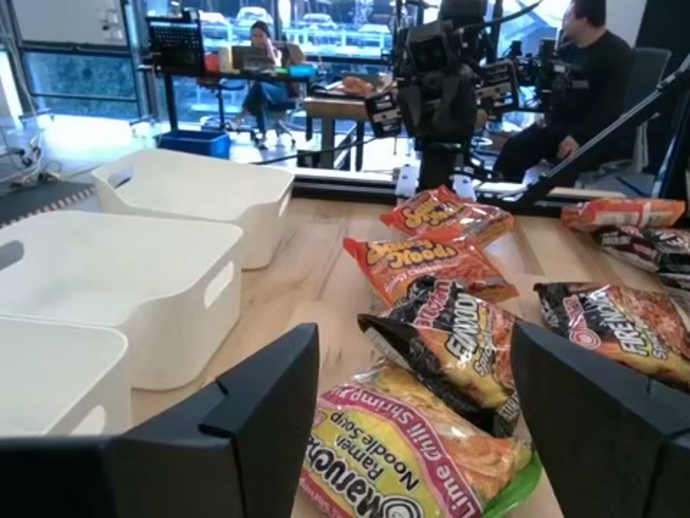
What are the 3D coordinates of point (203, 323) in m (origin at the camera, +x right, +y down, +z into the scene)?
(-0.106, 0.048, 0.355)

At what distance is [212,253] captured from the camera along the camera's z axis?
1.415ft

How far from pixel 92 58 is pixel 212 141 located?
1475mm

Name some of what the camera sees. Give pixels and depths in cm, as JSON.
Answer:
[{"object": "green packet", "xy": [397, 453], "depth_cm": 24.6}]

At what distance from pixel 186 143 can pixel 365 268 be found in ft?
9.473

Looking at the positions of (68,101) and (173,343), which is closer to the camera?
(173,343)

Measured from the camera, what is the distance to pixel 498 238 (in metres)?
0.638

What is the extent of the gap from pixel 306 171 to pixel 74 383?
632 millimetres

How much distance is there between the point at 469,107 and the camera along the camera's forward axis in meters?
0.537

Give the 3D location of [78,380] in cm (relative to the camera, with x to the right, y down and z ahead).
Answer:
(-15.8, 7.2, 28.4)

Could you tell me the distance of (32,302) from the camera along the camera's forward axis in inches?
16.86

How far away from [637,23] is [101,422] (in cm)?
335.7

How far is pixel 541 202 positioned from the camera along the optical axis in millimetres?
735

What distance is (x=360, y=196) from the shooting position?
770mm

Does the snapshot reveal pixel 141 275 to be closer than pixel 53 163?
Yes

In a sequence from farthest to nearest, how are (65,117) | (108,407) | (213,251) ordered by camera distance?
(65,117)
(213,251)
(108,407)

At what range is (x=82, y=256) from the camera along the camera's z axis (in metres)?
0.456

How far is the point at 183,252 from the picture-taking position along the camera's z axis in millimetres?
437
